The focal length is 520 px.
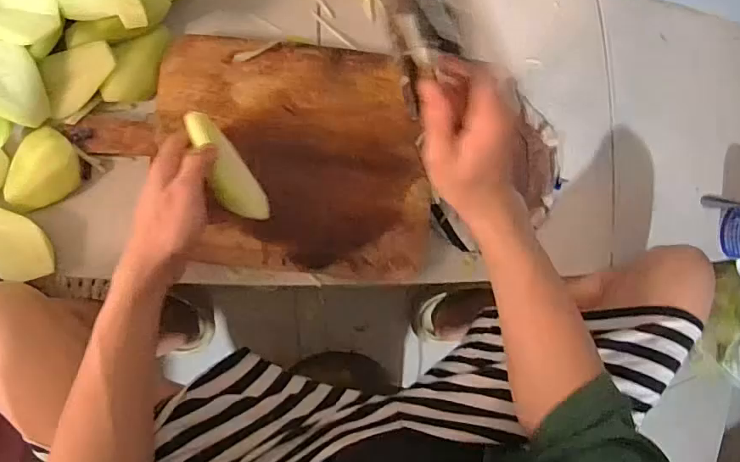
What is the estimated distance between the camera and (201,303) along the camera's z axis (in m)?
0.840

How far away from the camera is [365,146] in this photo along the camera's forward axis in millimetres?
522

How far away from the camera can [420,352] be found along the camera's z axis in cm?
93.6

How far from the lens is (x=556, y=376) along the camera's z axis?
41.1cm

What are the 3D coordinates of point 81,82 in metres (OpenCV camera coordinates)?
(-0.291, -0.150, 0.457)

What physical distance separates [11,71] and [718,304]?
1158 mm

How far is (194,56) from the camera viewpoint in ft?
1.595

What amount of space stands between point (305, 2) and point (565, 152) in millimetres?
365

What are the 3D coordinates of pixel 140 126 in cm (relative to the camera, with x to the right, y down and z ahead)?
(-23.0, -10.5, 48.1)

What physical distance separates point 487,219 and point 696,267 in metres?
0.349

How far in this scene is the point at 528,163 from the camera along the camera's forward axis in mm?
598

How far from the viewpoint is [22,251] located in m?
0.445

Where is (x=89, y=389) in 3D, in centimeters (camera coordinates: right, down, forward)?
(-19.3, 12.0, 32.1)

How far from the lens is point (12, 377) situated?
33.3cm

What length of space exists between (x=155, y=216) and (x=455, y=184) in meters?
0.224

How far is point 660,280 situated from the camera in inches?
21.30
